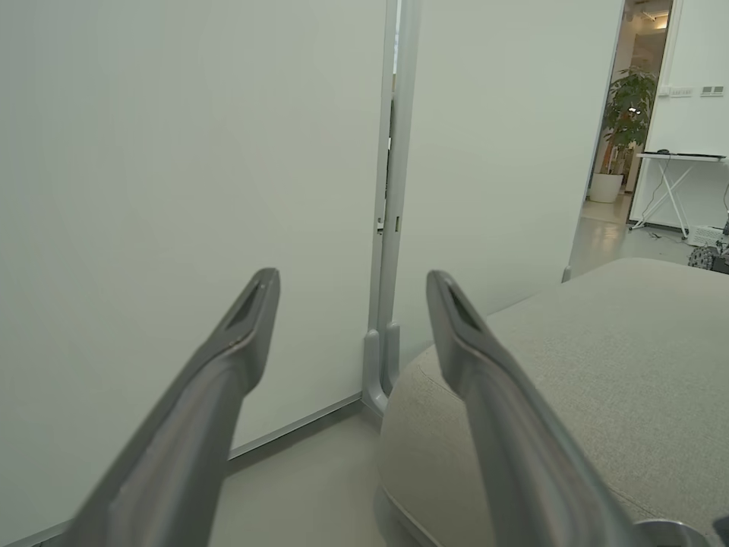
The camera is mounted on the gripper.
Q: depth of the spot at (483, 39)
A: 831 millimetres
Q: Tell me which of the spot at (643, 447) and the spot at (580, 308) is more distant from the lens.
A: the spot at (580, 308)
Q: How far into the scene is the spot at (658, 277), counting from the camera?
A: 941 millimetres
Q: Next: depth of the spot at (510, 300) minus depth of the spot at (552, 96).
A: 195 millimetres
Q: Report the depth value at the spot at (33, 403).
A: 467 millimetres
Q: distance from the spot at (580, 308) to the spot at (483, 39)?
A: 621 millimetres
